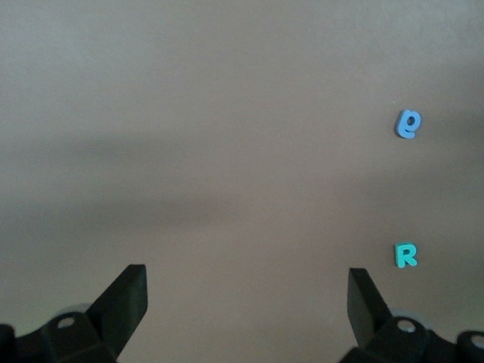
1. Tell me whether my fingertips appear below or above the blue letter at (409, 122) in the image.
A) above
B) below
B
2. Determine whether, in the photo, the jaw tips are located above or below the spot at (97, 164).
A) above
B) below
B
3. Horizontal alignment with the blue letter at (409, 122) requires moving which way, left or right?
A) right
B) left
A
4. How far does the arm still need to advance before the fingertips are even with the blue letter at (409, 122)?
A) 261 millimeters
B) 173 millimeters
A
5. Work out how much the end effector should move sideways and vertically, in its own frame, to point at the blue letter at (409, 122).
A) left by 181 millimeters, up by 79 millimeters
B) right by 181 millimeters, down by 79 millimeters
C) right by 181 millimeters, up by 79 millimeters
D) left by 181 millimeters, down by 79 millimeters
C
